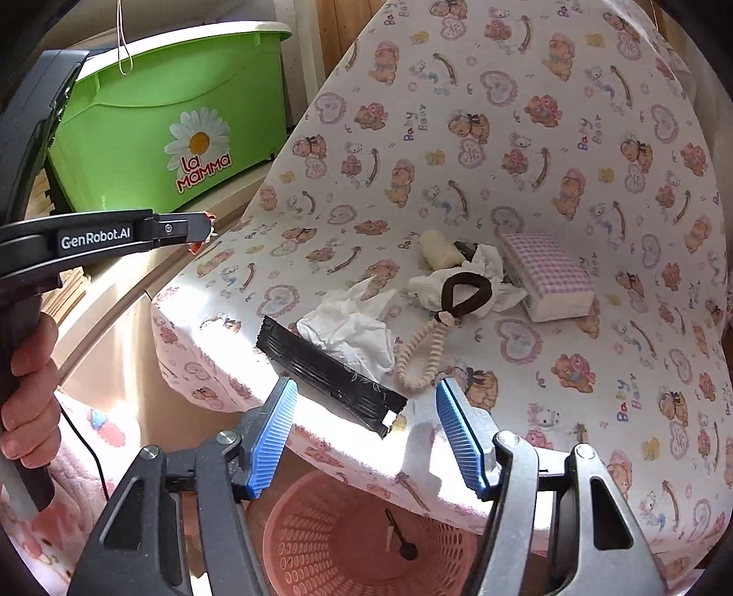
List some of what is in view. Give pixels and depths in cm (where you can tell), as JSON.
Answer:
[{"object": "black wrapper", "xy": [330, 376], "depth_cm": 14.2}, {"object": "bear-print tablecloth", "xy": [550, 151], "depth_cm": 17.9}, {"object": "brown hair tie", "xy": [467, 294]}, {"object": "cream thread spool", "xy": [440, 255]}, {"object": "pink checked tissue pack", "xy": [545, 275], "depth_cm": 15.4}, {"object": "pink perforated basket", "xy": [321, 541], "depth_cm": 34.5}]

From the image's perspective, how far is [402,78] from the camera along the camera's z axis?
201 mm

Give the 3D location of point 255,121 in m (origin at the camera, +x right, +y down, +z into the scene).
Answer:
(-0.185, -0.313, 0.367)

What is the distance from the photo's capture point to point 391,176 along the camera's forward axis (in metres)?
0.262

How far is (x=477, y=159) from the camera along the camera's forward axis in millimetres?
215

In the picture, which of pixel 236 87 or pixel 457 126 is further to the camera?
pixel 236 87

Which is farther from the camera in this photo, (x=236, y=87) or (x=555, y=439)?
(x=236, y=87)

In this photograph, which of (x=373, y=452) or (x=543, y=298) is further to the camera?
(x=543, y=298)

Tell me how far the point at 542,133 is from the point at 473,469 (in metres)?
0.255

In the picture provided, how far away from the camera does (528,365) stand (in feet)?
0.468

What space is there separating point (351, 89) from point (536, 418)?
1.008 feet

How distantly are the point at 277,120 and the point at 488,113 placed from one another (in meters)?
0.385

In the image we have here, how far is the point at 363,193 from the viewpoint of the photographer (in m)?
0.283

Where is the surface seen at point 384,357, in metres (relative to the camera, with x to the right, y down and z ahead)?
(0.009, 0.025, 0.145)

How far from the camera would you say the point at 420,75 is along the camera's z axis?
19.2 cm

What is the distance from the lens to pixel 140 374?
29.1 centimetres

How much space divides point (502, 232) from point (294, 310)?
195 millimetres

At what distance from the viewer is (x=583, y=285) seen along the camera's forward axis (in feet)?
0.477
